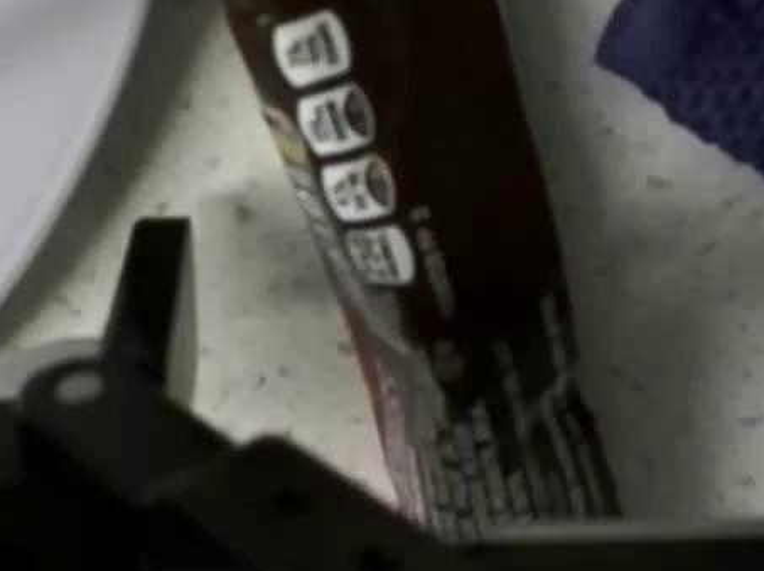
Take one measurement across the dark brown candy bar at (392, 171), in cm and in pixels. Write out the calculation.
Real size ≈ 2.8 cm
Edges: (298, 196), (531, 137)
Size in pixels = √((531 − 298)² + (196 − 137)²) = 240 px
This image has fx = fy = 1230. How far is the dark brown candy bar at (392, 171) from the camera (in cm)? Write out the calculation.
Distance from the camera = focal length × real size ÷ size in pixels = 1230 × 2.8 ÷ 240 = 14.3 cm
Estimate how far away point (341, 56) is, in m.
0.136
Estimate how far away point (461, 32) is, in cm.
13.9
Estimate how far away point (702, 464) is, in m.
0.184
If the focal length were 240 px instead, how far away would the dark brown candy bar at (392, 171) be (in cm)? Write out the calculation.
Distance from the camera = focal length × real size ÷ size in pixels = 240 × 2.8 ÷ 240 = 2.8 cm
